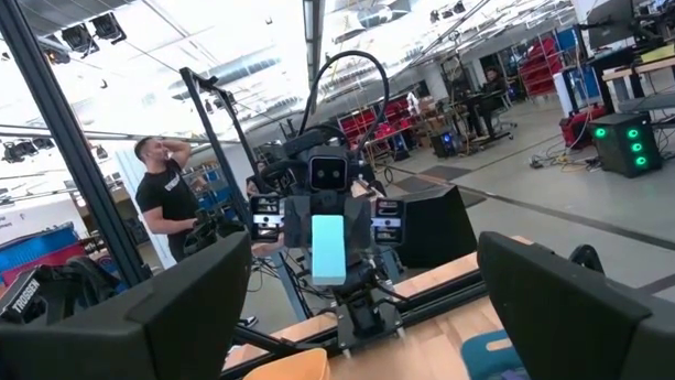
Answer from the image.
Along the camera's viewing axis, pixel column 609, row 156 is 3.24 meters out.
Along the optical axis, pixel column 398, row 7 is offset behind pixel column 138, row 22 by 1.43 meters.
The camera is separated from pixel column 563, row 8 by 4.97 meters.
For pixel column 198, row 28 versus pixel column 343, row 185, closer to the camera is pixel column 343, row 185.
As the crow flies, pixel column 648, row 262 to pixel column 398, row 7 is 4.23 meters.
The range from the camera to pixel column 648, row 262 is 1.88 meters.
